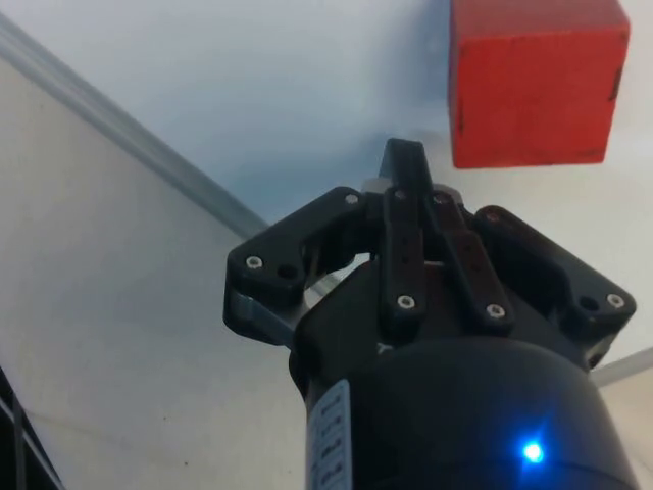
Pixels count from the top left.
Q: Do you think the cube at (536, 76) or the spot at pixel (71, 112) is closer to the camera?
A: cube at (536, 76)
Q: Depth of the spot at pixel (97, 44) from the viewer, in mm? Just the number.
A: 259
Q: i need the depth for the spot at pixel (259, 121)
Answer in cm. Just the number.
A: 28
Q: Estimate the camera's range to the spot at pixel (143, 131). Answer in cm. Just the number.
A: 29
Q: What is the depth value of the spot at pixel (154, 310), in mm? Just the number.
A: 387
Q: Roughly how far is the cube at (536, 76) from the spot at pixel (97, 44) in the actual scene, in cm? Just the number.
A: 18
